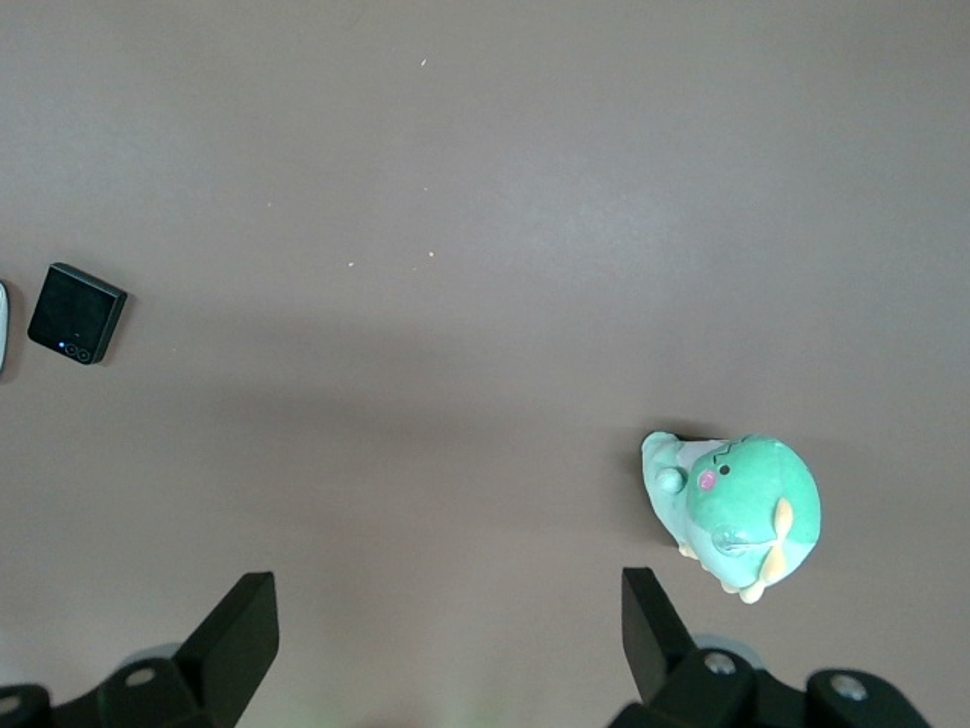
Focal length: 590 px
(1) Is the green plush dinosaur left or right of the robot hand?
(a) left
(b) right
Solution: (b)
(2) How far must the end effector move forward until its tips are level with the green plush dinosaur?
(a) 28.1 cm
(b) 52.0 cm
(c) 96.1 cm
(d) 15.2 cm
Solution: (a)
